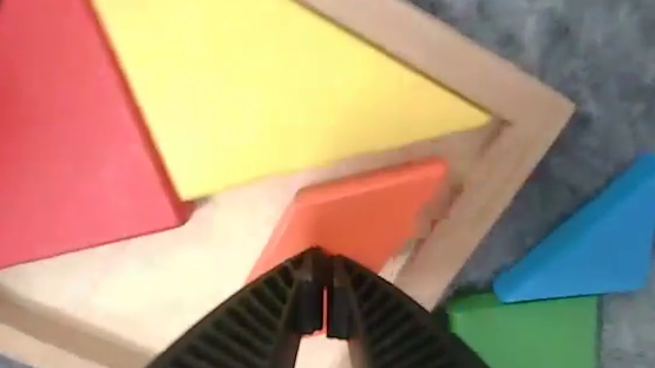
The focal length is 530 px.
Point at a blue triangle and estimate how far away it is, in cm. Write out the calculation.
Position in the image: (597, 253)
Endpoints: (570, 217), (633, 291)
Span in the image = sqrt((633 - 570)^2 + (291 - 217)^2) = 97 px
Actual span: about 2.2 cm
Depth = focal length * actual span / span in the image = 530 * 2.2 / 97 = 12.0 cm
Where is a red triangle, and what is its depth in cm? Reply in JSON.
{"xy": [73, 178], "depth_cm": 11.6}
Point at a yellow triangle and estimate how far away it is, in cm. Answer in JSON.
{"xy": [254, 87], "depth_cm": 10.6}
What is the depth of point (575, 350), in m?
0.13
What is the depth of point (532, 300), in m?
0.13
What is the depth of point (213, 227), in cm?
12.7
